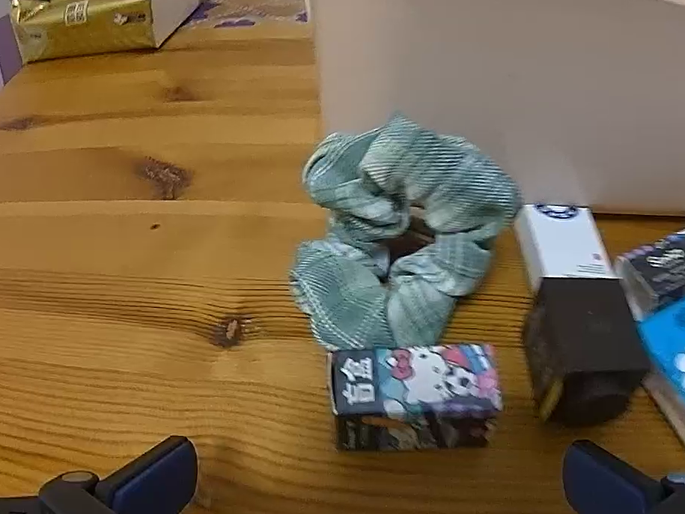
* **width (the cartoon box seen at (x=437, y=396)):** 3.3 cm
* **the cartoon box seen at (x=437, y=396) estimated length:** 5.1 cm
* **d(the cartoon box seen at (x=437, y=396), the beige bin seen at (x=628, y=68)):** 13.9 cm
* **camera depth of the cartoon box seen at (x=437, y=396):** 16.6 cm
